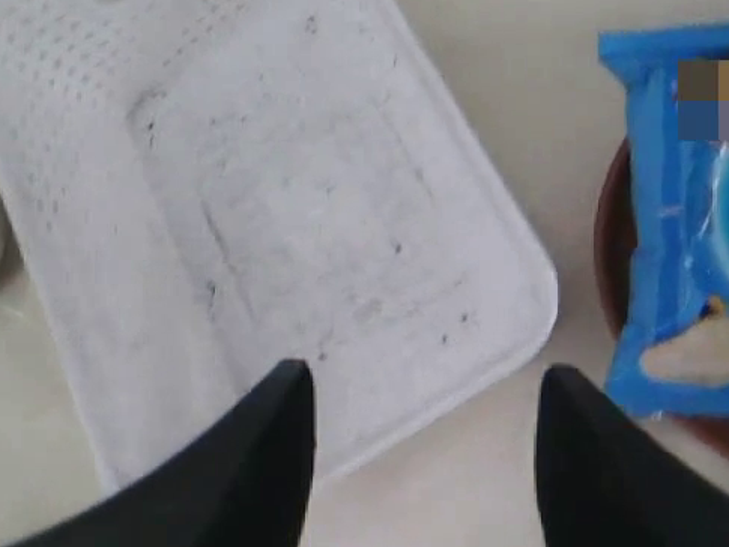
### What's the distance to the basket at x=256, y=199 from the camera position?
Around 33.1 cm

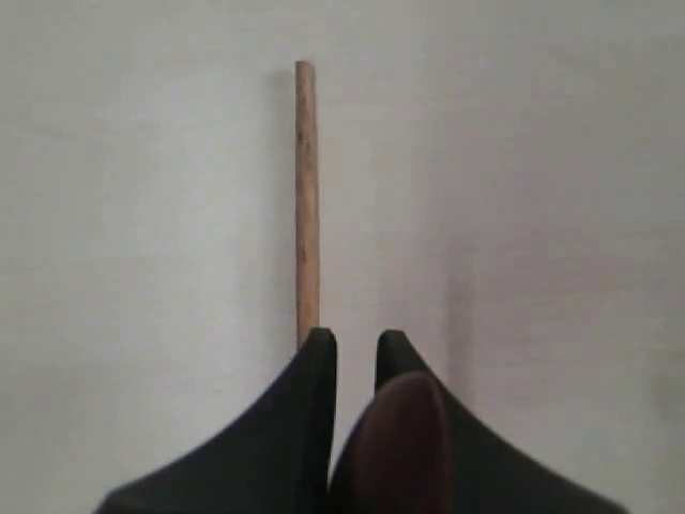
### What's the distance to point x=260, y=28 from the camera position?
Around 16.8 cm

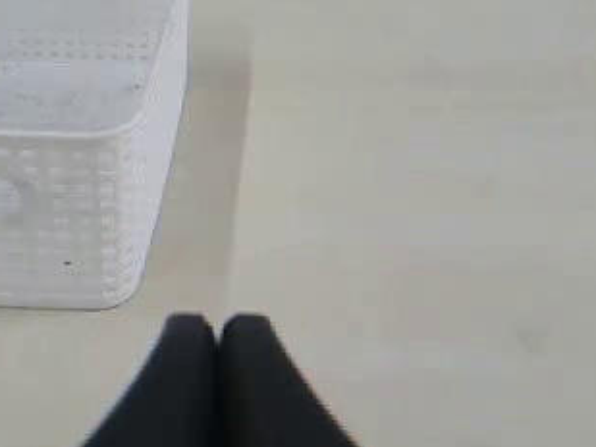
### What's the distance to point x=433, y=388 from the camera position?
Around 36.3 cm

